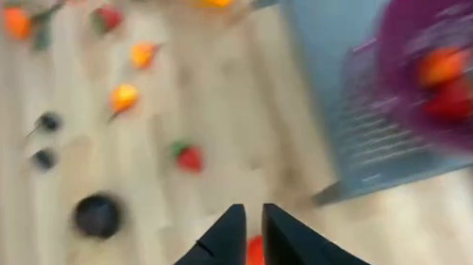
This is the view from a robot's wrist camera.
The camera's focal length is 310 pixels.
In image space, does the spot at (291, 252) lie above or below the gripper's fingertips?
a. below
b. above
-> a.
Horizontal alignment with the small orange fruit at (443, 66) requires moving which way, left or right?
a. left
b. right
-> b.
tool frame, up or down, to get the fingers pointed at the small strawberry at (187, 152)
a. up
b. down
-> b.
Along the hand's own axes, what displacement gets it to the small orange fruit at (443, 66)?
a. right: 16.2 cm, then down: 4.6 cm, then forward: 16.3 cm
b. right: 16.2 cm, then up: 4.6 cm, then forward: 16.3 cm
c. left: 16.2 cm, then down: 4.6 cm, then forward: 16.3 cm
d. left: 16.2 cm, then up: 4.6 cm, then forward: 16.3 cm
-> b.
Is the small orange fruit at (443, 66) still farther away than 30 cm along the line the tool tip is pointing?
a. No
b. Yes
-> a.
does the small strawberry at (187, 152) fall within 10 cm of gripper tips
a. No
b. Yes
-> a.
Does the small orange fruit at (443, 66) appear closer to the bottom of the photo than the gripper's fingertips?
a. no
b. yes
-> a.
